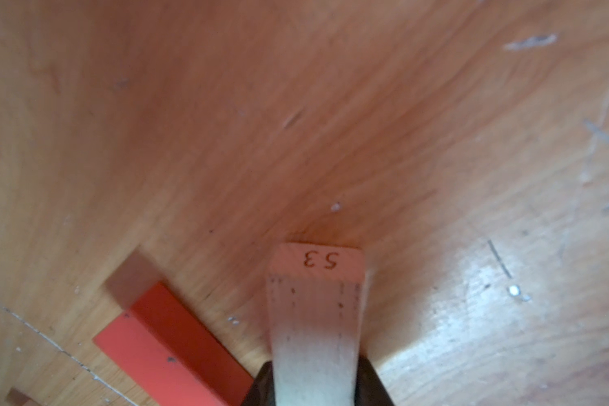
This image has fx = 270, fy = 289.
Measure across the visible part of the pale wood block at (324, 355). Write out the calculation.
True span ≈ 2.4 cm
Edges: (272, 350), (357, 359)
Span in the image = √((357 - 272)² + (359 - 350)²) = 85 px
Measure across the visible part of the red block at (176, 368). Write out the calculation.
True span ≈ 3.4 cm
Edges: (150, 396), (211, 334)
Span in the image = √((211 - 150)² + (396 - 334)²) = 87 px
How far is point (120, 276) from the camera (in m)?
0.108
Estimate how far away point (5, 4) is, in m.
0.075
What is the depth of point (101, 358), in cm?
13.5
